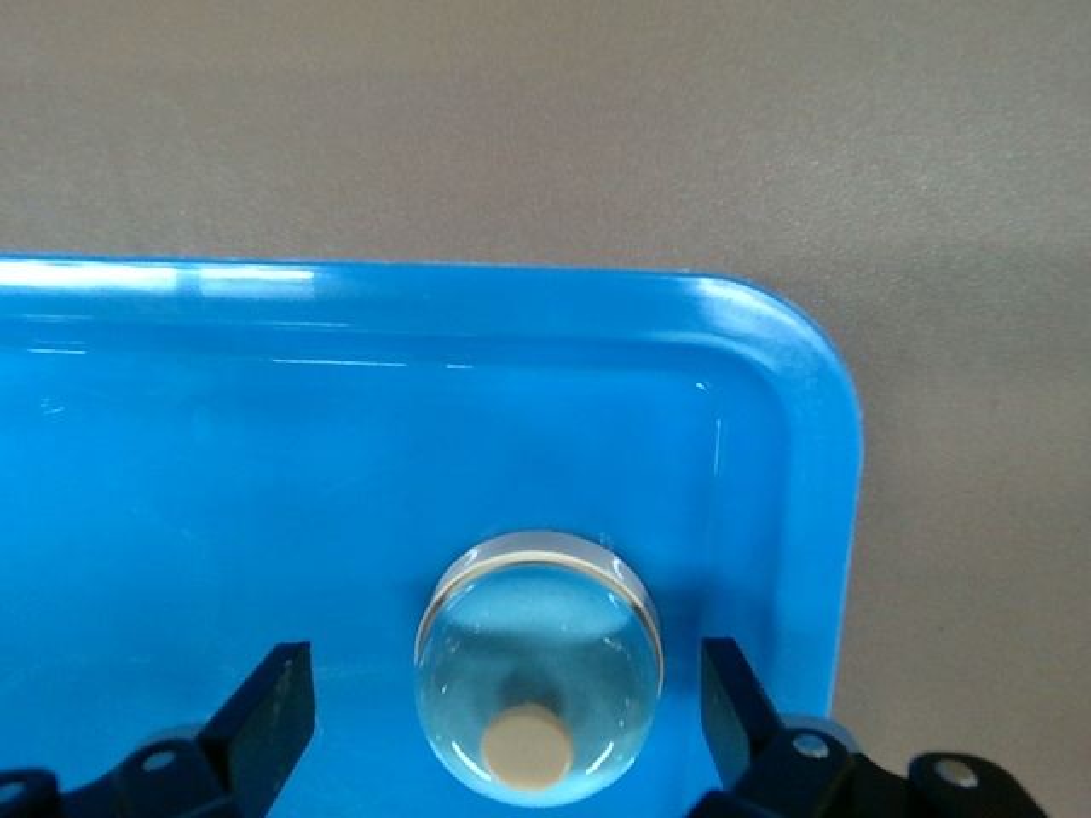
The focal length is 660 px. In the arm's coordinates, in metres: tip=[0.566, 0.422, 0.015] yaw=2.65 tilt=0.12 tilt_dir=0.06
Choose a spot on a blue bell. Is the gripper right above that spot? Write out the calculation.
Blue bell: at (541, 665)
Going straight down, the gripper lands at: (506, 651)
Error right in the image ~ 0.011 m
Error up in the image ~ 0.008 m, after correcting for the viewing angle (in raw pixels, the point is below the landing spot)
Image right, in the arm's axes = (cos(yaw), sin(yaw)) = (cos(2.65), sin(2.65)) = (-0.882, 0.472)
Image up, in the arm's axes = (-sin(yaw), cos(yaw)) = (-0.472, -0.882)
Move = error right * image right + error up * image up = 0.011 * (-0.882, 0.472) + 0.008 * (-0.472, -0.882) = (-0.013, -0.002) m
Goal = tip + move = (0.566, 0.422) + (-0.013, -0.002) = (0.553, 0.420) m
Length of the move = sqrt((-0.013)**2 + (-0.002)**2) = 0.013 m
Lined up (within 0.02 m)? 0.013 < 0.02, so yes
